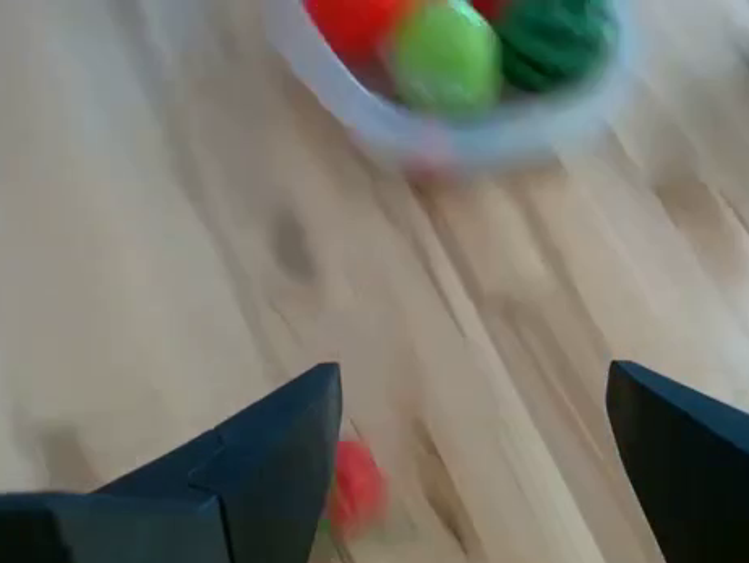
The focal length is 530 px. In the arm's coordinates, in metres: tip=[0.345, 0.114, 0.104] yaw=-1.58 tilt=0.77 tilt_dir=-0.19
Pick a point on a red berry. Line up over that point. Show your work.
Red berry: at (354, 484)
Going straight down, the gripper lands at: (406, 447)
Error right in the image ≈ -0.021 m
Error up in the image ≈ -0.015 m
Image right, in the arm's axes = (cos(yaw), sin(yaw)) = (cos(-1.58), sin(-1.58)) = (-0.009, -1.000)
Image up, in the arm's axes = (-sin(yaw), cos(yaw)) = (1.000, -0.009)
Move = error right × image right + error up × image up = -0.021 × (-0.009, -1.000) + (-0.015) × (1.000, -0.009) = (-0.015, 0.021) m
Goal = tip + move = (0.345, 0.114) + (-0.015, 0.021) = (0.330, 0.135) m
Distance to move = √((-0.015)² + 0.021²) = 0.026 m
Already lined up (within 0.02 m)? 0.026 ≥ 0.02, so no
